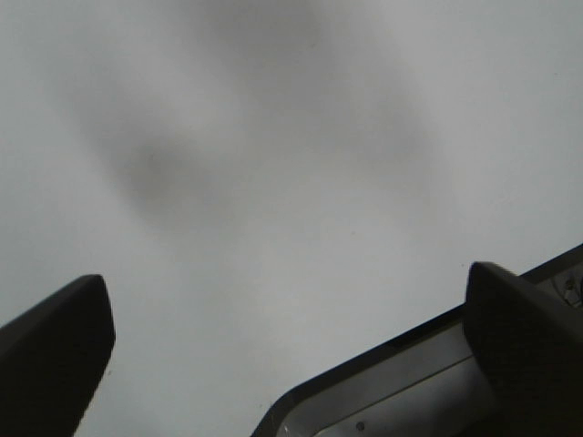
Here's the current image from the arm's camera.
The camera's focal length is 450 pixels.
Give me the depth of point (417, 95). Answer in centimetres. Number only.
24.0

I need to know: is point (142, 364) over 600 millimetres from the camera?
no

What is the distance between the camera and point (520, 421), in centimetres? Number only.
9.9

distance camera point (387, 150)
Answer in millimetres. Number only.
245

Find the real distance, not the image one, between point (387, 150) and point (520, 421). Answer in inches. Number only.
6.4

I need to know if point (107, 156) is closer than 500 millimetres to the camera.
yes

